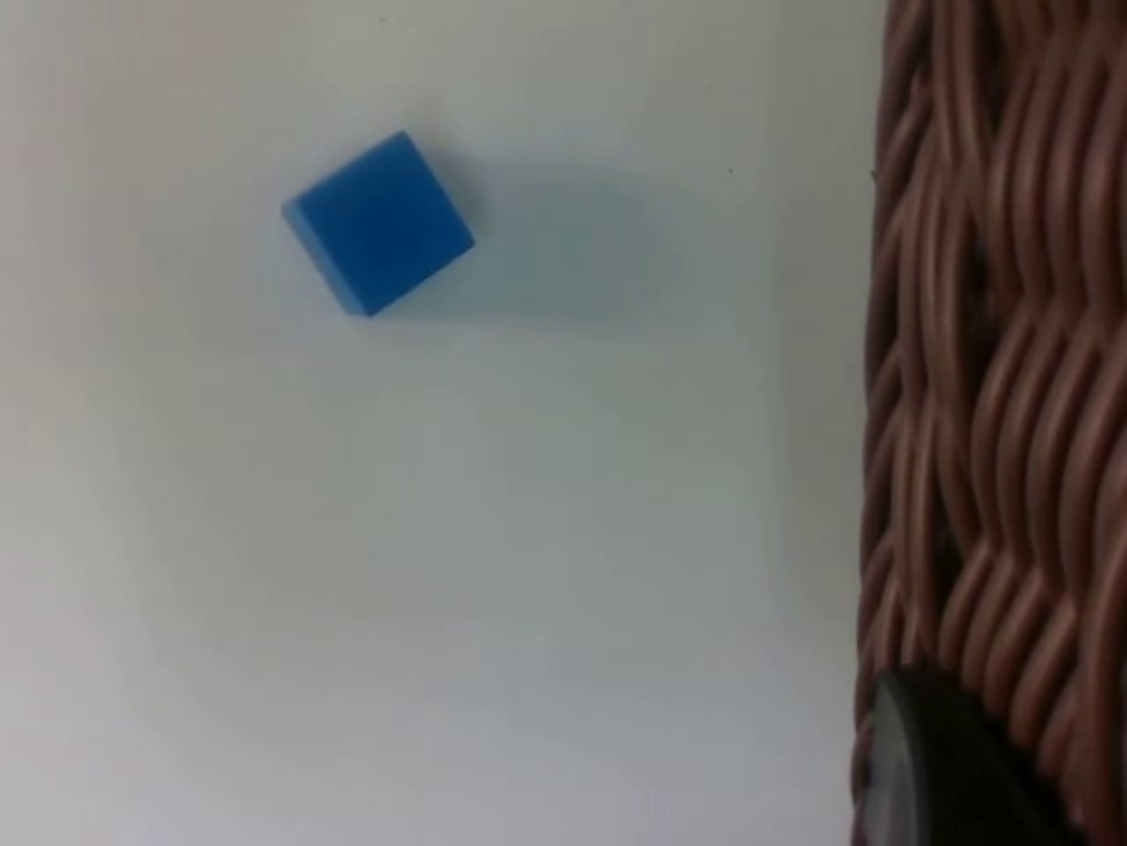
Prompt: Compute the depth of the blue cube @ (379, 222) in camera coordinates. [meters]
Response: about 0.243 m

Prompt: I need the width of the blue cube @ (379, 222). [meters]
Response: about 0.035 m

